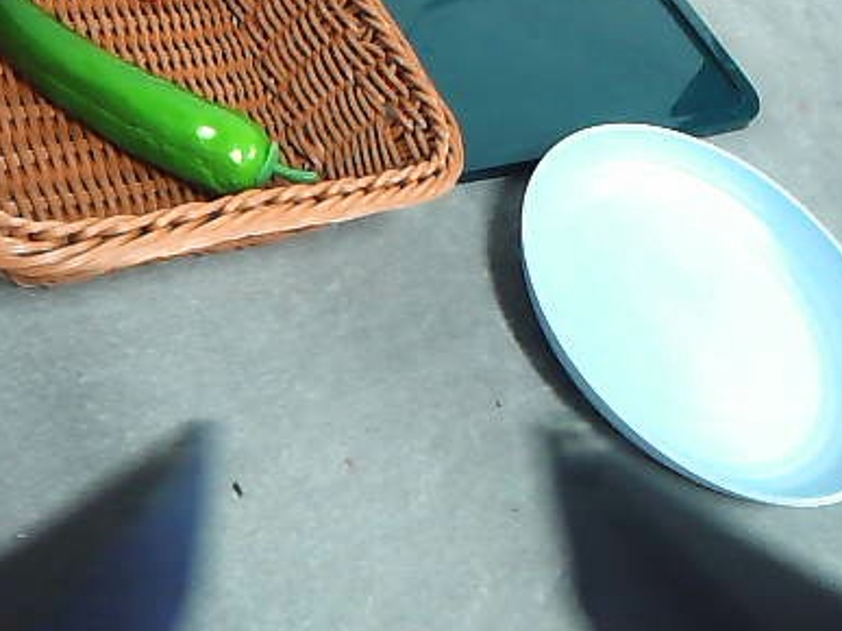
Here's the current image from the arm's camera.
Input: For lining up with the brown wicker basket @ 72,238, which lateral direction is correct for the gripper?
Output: left
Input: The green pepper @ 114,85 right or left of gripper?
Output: left
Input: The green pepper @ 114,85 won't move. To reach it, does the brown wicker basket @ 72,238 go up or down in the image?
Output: up
